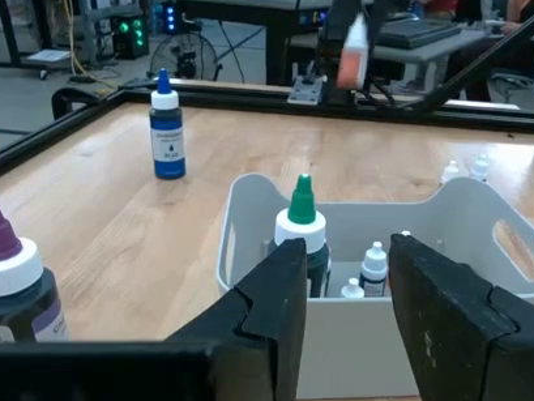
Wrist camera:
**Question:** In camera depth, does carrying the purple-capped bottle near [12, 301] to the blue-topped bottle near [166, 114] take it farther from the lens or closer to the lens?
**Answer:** farther

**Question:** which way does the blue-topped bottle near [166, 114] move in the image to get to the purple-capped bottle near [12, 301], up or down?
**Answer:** down

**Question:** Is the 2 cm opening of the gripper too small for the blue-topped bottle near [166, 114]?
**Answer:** yes

